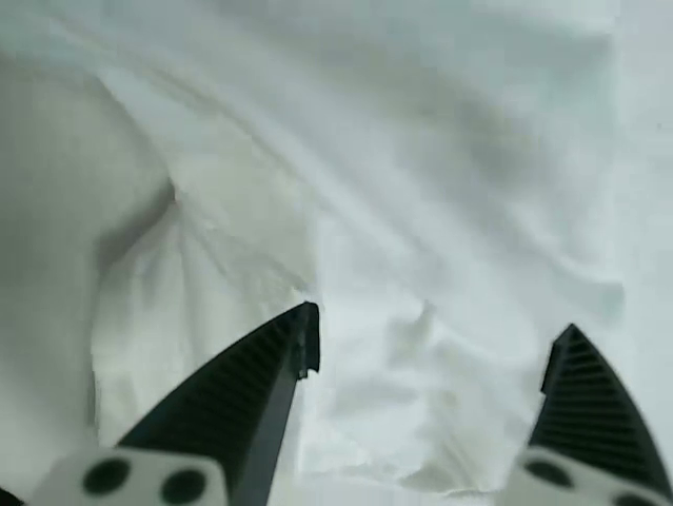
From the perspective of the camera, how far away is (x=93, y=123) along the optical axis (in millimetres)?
148

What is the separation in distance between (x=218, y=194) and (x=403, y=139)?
63mm

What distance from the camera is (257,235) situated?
0.534 ft

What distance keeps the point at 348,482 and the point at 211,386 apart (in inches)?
5.66

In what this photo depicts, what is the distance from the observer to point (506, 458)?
0.667 feet

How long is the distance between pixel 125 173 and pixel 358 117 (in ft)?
0.252

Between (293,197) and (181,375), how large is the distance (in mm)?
92

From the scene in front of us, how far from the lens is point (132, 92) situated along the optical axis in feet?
0.472

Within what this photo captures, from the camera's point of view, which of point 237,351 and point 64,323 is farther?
point 64,323

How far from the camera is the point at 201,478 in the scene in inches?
2.87

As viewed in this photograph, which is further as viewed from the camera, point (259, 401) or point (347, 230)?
point (347, 230)

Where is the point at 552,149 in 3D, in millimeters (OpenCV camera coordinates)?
(65, -31, 142)

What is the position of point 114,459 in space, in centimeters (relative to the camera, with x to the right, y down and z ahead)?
(-3.5, 3.2, 7.5)

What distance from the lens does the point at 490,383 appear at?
0.186 meters

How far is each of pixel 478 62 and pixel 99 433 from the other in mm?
210

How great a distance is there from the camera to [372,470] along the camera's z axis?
0.212m

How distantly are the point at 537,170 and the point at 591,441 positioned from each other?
0.292ft

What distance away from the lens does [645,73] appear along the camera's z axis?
5.17 inches

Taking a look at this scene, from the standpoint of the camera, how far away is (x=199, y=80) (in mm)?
140

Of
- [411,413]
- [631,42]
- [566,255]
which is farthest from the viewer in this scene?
[411,413]

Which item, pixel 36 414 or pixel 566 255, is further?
pixel 36 414

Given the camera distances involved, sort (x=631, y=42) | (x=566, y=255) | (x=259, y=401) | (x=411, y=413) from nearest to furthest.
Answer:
(x=259, y=401) < (x=631, y=42) < (x=566, y=255) < (x=411, y=413)

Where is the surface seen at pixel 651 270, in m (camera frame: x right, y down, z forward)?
(0.106, 0.006, 0.158)
